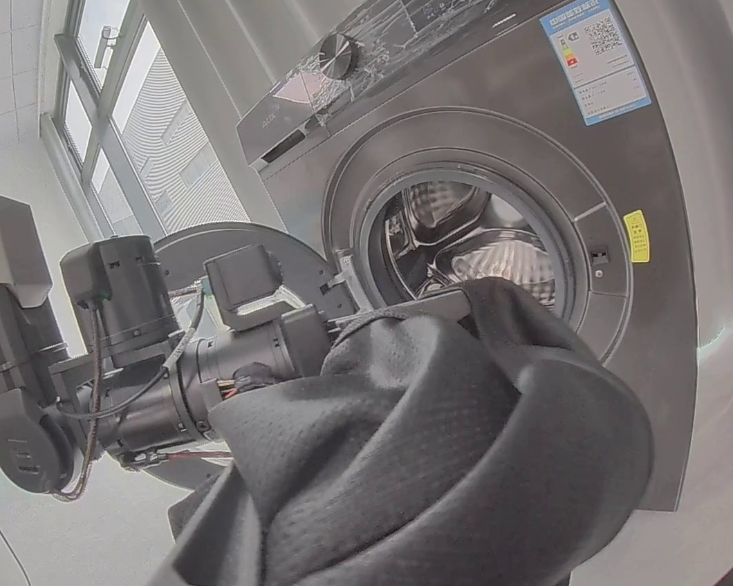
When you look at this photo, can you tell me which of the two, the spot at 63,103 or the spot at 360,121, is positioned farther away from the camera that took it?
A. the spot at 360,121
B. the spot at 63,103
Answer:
B
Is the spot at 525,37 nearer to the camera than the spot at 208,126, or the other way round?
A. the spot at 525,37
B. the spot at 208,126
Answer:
A
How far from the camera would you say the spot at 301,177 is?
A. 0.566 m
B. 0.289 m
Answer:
A
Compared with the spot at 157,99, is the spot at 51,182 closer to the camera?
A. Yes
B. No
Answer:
B
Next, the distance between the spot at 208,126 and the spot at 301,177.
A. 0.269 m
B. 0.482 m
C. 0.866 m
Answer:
C
